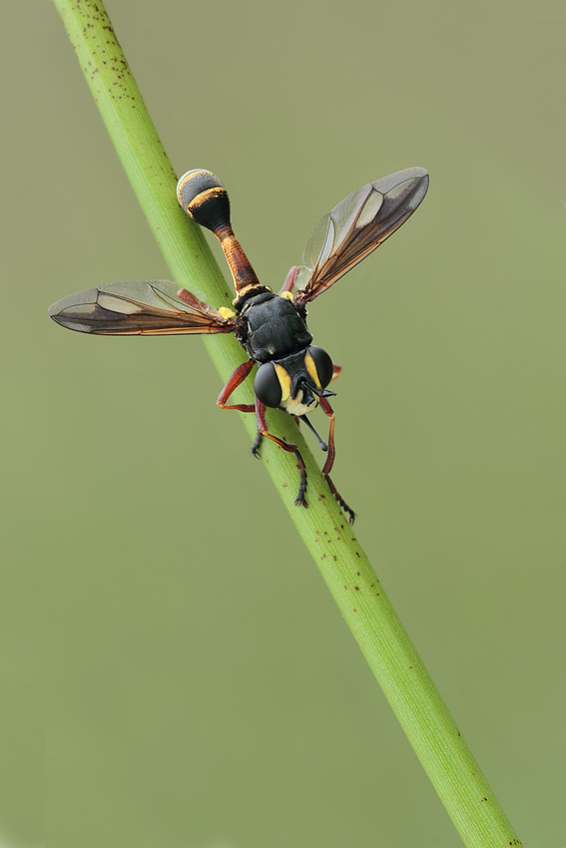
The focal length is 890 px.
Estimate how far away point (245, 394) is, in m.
0.04
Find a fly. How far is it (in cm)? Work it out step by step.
Position in the image: (259, 305)
Edge pixels: (64, 326), (426, 189)
Size in pixels = sqrt((426 - 64)^2 + (326 - 189)^2) = 387 px
Real size ≈ 2.0 cm
Depth = focal length * real size / size in pixels = 890 * 2.0 / 387 = 4.6 cm
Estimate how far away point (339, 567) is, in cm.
4.0
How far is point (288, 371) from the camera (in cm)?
4.3
